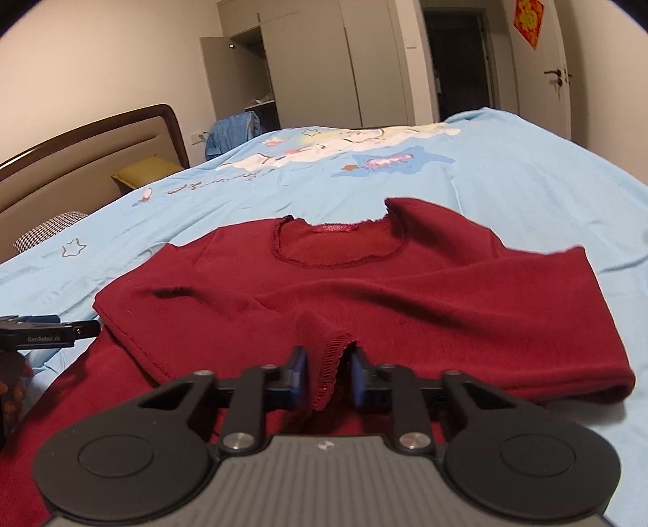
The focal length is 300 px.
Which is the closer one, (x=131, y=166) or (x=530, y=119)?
(x=131, y=166)

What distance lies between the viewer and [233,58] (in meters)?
2.49

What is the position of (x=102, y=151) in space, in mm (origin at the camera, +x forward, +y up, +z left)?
(1351, 809, 1401)

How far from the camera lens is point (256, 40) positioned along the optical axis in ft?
8.26

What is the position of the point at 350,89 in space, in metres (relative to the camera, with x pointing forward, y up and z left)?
(2.314, 1.731, -0.209)

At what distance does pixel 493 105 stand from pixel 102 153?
425.7cm

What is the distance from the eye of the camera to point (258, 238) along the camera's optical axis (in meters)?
0.38

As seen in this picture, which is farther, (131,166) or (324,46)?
(324,46)

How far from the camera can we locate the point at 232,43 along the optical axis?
2.41 meters

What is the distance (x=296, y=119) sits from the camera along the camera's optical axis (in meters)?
2.62

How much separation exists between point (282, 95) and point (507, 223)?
114.14 inches

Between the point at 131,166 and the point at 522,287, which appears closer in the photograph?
the point at 522,287

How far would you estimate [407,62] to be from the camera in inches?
80.05

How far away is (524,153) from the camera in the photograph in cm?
52.0

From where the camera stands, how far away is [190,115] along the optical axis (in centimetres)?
221.5

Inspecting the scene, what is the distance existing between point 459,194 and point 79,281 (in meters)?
0.66

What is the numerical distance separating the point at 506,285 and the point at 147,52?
9.478 feet
